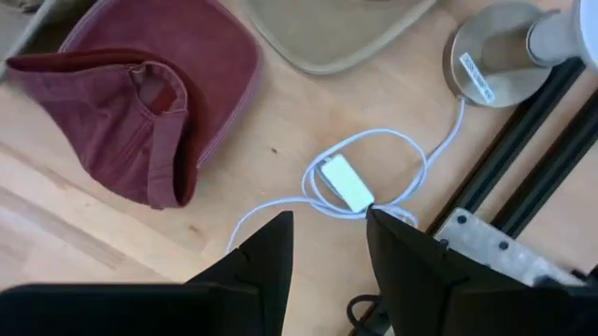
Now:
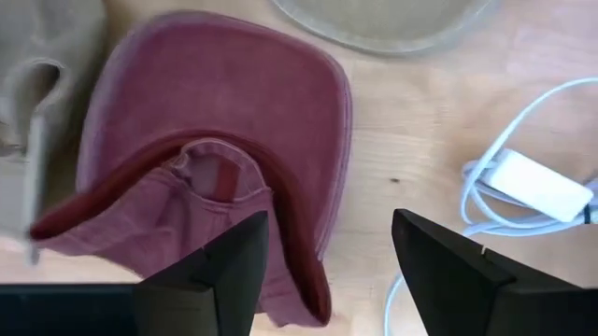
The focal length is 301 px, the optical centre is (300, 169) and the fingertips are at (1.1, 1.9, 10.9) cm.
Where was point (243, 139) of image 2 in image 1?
[187, 76]
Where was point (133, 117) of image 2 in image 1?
[121, 25]
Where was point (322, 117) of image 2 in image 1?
[239, 82]
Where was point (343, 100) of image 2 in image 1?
[254, 76]
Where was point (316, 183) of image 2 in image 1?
[219, 121]
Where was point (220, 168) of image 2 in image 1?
[163, 90]
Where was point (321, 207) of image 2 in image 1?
[213, 135]
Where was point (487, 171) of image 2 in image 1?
[324, 162]
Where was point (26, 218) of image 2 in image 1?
[12, 52]
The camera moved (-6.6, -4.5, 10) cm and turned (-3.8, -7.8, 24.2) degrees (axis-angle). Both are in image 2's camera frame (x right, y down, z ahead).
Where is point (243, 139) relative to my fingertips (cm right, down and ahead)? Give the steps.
In image 1: (187, 76)
Lens distortion: small
With the camera's turn undone = (187, 76) rotated by (3.8, 7.8, -24.2) degrees = (198, 104)
Parallax in x = 198 - 243 = -45 px
Pixels from centre = 198 - 300 = -102 px
Depth = (focal length × move right - pixels from centre × move ahead) / parallax = (301 × (-6.6) - (-102) × 10) / (-45) = (-1986.6 - (-1020)) / (-45) = -966.6 / (-45) = 21.5 cm
Right of the camera = (x - centre x) × depth / focal length = (243 - 300) × 21.5 / 301 = -4.1 cm
Down from the camera = (y - centre y) × depth / focal length = (139 - 169) × 21.5 / 301 = -2.1 cm
From the fingertips = (right, down, depth) - fingertips = (-4.1, -2.1, 21.5) - (1.1, 1.9, 10.9) = (-5.2, -4.0, 10.6) cm
Is that point where the fingertips would close? no
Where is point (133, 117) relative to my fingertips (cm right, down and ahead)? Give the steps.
In image 1: (121, 25)
Lens distortion: small
With the camera's turn undone = (121, 25) rotated by (3.8, 7.8, -24.2) degrees = (125, 87)
Parallax in y = 87 - 117 = -30 px
Pixels from centre = 87 - 169 = -82 px
Depth = (focal length × move down - pixels from centre × move ahead) / parallax = (301 × (-4.5) - (-82) × 10) / (-30) = (-1354.5 - (-820)) / (-30) = -534.5 / (-30) = 17.8 cm
Right of the camera = (x - centre x) × depth / focal length = (133 - 300) × 17.8 / 301 = -9.9 cm
Down from the camera = (y - centre y) × depth / focal length = (117 - 169) × 17.8 / 301 = -3.1 cm
From the fingertips = (right, down, depth) - fingertips = (-9.9, -3.1, 17.8) - (1.1, 1.9, 10.9) = (-11.0, -5.0, 6.9) cm
Is that point where the fingertips would close? no
